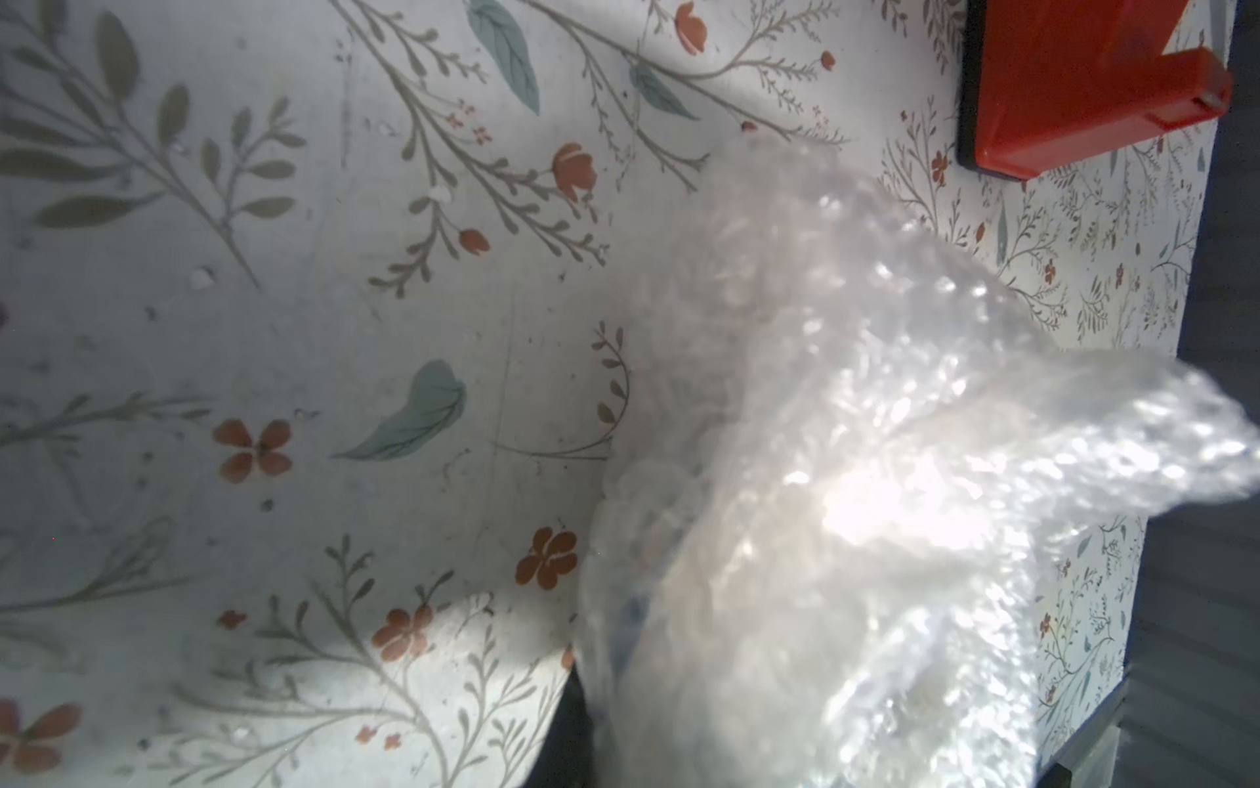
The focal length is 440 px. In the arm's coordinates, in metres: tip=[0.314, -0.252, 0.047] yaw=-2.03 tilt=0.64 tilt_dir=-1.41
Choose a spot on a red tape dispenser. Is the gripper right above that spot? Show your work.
Red tape dispenser: at (1078, 88)
Spot straight below the gripper: (569, 576)
Gap right in the image ≈ 0.188 m
Gap up in the image ≈ 0.147 m
Image right, in the arm's axes = (cos(yaw), sin(yaw)) = (cos(-2.03), sin(-2.03)) = (-0.443, -0.896)
Image up, in the arm's axes = (-sin(yaw), cos(yaw)) = (0.896, -0.443)
Move = gap right × image right + gap up × image up = 0.188 × (-0.443, -0.896) + 0.147 × (0.896, -0.443) = (0.048, -0.234) m
New position = tip + move = (0.314, -0.252) + (0.048, -0.234) = (0.362, -0.486) m
Distance to move = √(0.048² + (-0.234)²) = 0.239 m
Lined up (within 0.02 m)? 0.239 ≥ 0.02, so no
